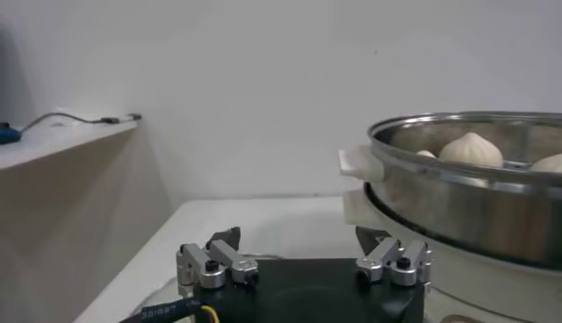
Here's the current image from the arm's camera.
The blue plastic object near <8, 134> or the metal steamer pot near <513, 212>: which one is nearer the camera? The metal steamer pot.
